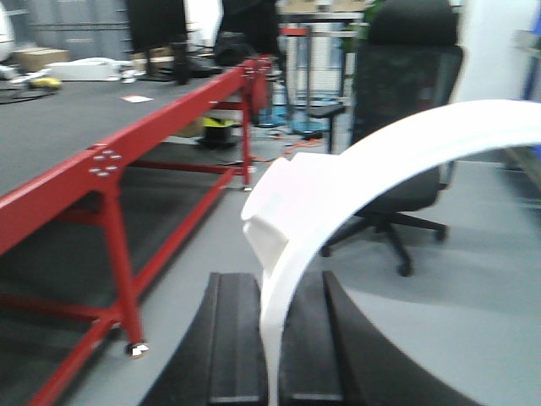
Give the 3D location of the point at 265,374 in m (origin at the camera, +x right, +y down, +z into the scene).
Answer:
(-0.001, 0.034, 0.077)

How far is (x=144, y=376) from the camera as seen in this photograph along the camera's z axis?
4.640 ft

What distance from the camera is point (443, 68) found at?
184.6cm

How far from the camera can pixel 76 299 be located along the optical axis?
174.4 centimetres

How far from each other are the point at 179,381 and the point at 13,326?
188.6 centimetres

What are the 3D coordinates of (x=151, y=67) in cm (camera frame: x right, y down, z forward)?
(-56.1, -58.4, 200.4)

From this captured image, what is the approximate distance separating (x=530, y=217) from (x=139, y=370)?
1996 millimetres

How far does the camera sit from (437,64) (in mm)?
1848

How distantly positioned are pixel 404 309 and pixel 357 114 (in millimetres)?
926

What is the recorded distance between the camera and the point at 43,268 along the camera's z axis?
1962mm

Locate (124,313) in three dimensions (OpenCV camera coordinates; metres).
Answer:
(-0.489, 0.420, 1.423)

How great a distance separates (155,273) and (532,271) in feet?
5.307

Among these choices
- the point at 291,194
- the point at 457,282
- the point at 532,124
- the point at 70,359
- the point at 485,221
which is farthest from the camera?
the point at 485,221

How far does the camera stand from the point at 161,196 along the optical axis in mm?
2563

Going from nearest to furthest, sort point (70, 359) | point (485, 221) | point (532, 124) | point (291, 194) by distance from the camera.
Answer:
point (532, 124), point (291, 194), point (70, 359), point (485, 221)

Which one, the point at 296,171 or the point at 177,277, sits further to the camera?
the point at 177,277

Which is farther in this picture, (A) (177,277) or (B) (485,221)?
(B) (485,221)

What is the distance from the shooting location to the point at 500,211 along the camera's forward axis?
2.242m

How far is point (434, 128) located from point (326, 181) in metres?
0.026

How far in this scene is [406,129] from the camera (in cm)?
9.6

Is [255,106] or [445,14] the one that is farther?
[255,106]

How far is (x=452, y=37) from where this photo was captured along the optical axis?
5.965 ft

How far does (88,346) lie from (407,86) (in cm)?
166.2
